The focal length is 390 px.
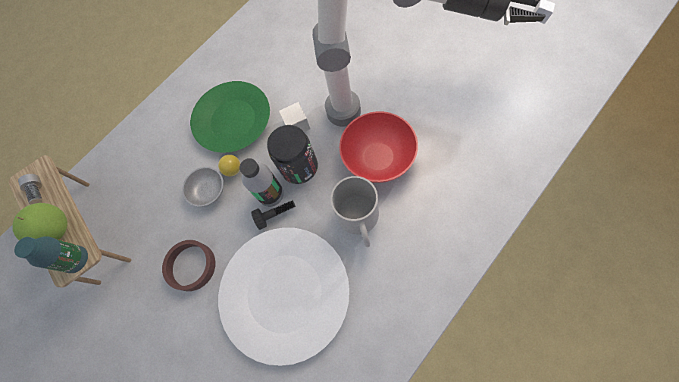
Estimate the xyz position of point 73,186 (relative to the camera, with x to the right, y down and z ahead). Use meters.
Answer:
(-0.560, -0.009, 0.815)

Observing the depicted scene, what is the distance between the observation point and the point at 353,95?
2.540ft

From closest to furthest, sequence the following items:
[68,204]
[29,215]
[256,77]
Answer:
[29,215] → [68,204] → [256,77]

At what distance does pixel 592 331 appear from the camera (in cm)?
144.9

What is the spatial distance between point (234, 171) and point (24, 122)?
2057 millimetres

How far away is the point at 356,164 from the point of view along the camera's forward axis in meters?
0.747

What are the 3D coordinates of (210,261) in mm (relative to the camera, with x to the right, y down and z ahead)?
(-234, 128, 699)

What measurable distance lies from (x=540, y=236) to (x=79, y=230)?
1580 millimetres

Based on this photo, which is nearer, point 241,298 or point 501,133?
point 241,298

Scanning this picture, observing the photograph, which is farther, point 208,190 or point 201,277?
point 208,190

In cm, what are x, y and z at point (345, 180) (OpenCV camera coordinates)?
(1.0, -1.7, 65.5)

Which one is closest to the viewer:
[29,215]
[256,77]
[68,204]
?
[29,215]

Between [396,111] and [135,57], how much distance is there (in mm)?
1970

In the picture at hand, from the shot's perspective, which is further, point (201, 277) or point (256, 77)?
point (256, 77)

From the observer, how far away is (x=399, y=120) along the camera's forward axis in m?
0.731

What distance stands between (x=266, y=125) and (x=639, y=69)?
190.2cm

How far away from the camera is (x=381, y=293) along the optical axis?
66.9 centimetres

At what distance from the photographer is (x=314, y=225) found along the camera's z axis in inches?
28.56

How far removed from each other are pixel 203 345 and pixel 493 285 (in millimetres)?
1225

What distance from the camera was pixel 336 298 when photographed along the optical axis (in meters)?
0.664

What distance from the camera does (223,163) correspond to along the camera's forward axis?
745 millimetres

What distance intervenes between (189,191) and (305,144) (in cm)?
27.0

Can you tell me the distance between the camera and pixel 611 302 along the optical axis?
1.476 m
